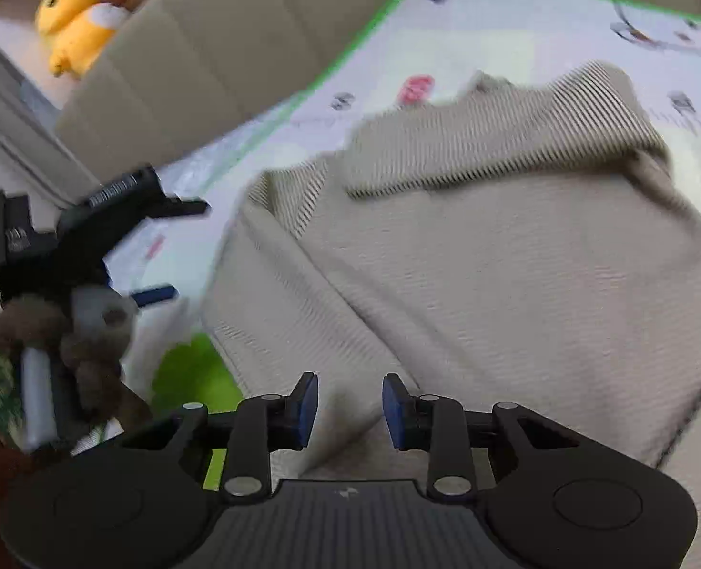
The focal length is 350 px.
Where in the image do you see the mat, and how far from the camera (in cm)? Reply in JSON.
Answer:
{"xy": [525, 37], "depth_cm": 31.6}

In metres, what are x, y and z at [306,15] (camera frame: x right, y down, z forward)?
(-0.068, -0.420, 0.434)

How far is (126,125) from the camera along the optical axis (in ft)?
2.055

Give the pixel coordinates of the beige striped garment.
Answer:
[511, 242]

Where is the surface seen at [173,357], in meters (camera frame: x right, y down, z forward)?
(-0.159, 0.064, 0.286)

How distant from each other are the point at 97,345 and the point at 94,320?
0.017 m

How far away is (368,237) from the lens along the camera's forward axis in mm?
227

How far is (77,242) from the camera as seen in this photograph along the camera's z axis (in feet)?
0.611

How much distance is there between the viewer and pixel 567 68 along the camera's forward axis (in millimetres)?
261

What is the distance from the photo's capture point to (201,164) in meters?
0.554

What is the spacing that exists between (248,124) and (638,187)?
22.45 inches

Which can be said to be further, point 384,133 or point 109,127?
point 109,127

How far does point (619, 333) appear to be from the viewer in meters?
0.126

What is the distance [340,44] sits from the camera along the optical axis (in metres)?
0.468

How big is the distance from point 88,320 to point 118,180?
0.320 feet

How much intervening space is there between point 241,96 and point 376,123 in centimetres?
42.2

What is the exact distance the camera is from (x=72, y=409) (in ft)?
0.519

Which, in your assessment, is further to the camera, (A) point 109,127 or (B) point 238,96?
(A) point 109,127

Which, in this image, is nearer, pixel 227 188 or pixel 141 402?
pixel 141 402

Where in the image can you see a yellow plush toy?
(77, 37)
